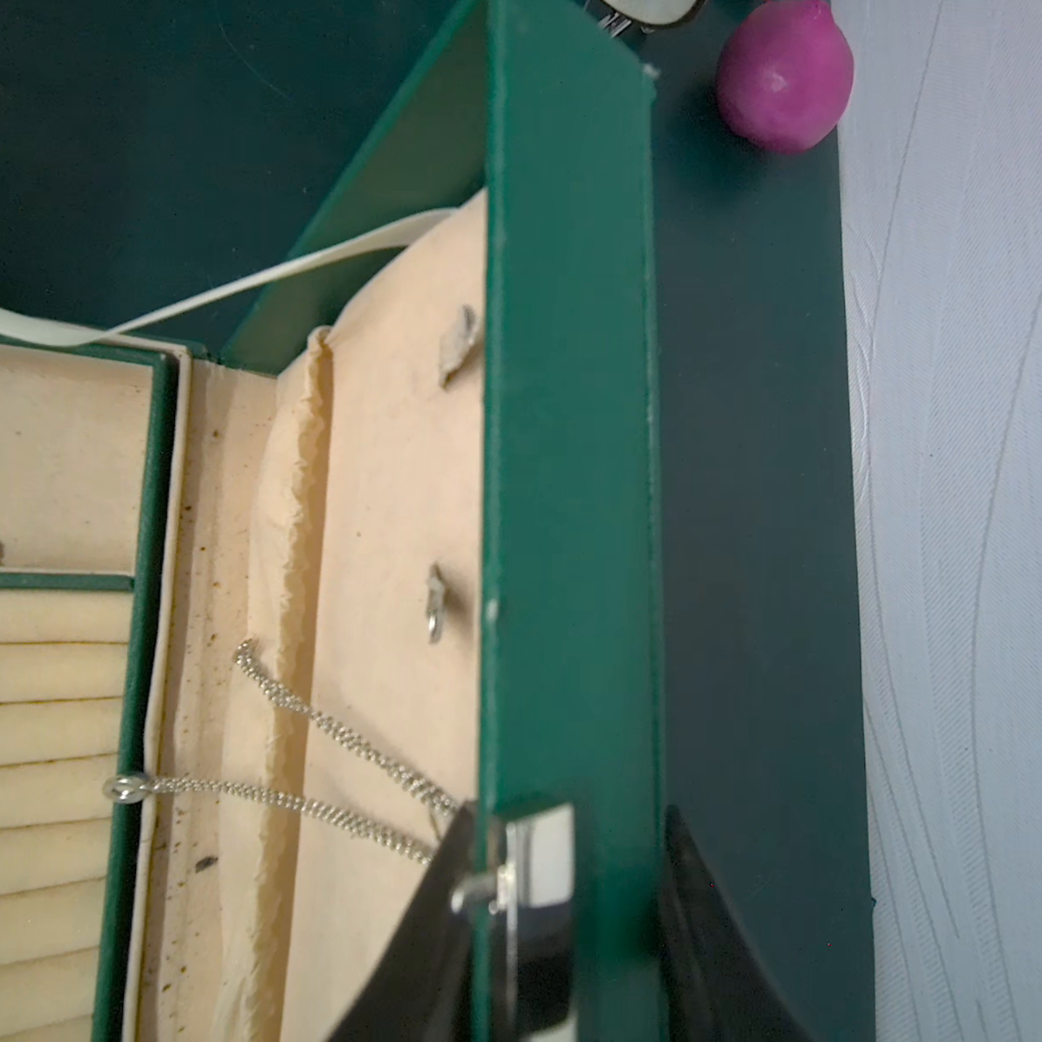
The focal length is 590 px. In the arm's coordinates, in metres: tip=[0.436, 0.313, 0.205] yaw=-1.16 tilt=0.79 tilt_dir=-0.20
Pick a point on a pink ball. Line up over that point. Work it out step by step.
Pink ball: pixel (786, 63)
Going straight down, the gripper lands at: (563, 840)
Gap right in the picture ≈ 0.214 m
Gap up in the picture ≈ 0.334 m
Picture right, in the arm's axes = (cos(yaw), sin(yaw)) = (cos(-1.16), sin(-1.16)) = (0.399, -0.917)
Picture up, in the arm's axes = (-sin(yaw), cos(yaw)) = (0.917, 0.399)
Move = gap right × picture right + gap up × picture up = 0.214 × (0.399, -0.917) + 0.334 × (0.917, 0.399) = (0.392, -0.063) m
New position = tip + move = (0.436, 0.313) + (0.392, -0.063) = (0.828, 0.250) m
Length of the move = √(0.392² + (-0.063)²) = 0.397 m
Lined up already (within 0.02 m)? 0.397 ≥ 0.02, so no
